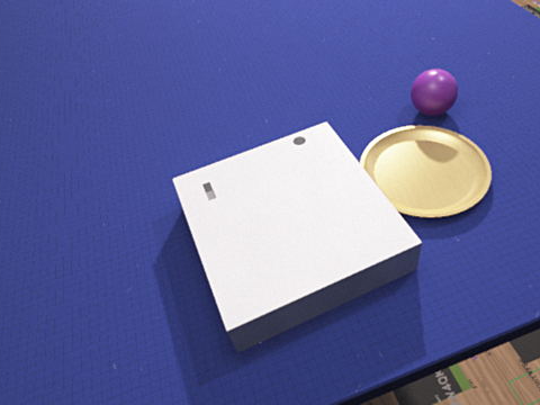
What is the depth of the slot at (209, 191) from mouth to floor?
About 0.014 m
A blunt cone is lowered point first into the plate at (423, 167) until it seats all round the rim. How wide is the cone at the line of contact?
About 0.134 m
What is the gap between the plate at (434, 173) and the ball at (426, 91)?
About 0.019 m
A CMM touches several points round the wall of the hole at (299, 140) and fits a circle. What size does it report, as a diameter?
About 0.015 m
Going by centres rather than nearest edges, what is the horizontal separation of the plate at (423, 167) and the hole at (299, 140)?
About 0.139 m
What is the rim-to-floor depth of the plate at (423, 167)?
About 0.008 m
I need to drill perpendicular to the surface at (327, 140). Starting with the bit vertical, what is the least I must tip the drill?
About 0°
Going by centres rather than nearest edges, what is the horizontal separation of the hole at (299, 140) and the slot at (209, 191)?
About 0.115 m
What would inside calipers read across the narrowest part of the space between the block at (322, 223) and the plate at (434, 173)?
About 0.004 m
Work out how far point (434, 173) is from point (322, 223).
About 0.163 m
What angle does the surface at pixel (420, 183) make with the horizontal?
About 0°
